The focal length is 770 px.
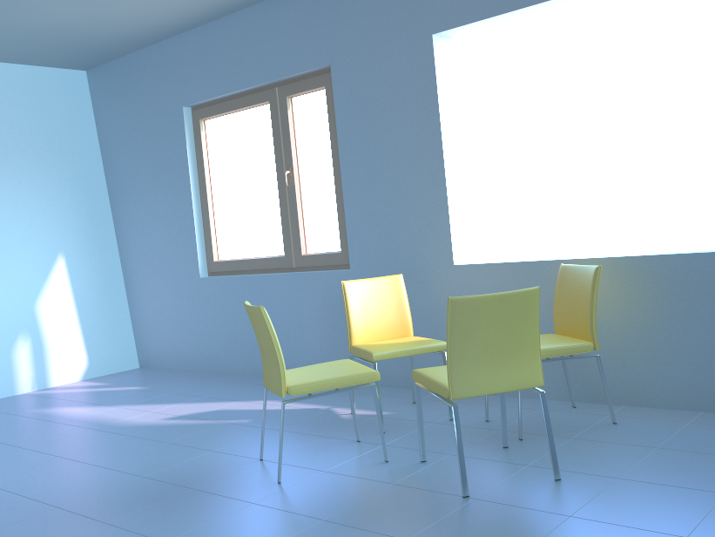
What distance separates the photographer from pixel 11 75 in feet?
19.4

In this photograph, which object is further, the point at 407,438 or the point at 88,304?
the point at 88,304

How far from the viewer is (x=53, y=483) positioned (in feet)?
11.0

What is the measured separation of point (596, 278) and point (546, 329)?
23.8 inches

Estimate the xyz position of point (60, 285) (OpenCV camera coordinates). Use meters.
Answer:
(-2.29, 0.13, 5.94)

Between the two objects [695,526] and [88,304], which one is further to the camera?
[88,304]

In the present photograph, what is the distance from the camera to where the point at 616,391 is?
147 inches

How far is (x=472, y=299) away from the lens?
2.67m

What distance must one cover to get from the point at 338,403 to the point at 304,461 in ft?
3.45

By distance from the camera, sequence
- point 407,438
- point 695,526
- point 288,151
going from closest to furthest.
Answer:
point 695,526
point 407,438
point 288,151

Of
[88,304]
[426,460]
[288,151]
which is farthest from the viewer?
[88,304]

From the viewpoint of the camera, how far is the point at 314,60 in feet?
15.6

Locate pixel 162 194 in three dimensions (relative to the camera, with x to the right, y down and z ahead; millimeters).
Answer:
(-1500, -566, 5907)

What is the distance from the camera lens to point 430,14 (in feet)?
13.7

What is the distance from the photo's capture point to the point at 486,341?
8.95 ft

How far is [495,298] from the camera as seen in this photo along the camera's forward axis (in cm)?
269

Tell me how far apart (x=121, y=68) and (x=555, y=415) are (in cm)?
436

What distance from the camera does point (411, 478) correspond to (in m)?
2.97

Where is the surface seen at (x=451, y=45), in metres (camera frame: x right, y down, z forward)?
(0.53, -1.26, 4.33)

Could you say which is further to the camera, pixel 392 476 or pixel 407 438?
pixel 407 438

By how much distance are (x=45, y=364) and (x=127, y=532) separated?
3456 mm

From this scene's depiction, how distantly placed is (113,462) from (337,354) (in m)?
1.69

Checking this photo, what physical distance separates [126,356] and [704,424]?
4.47m
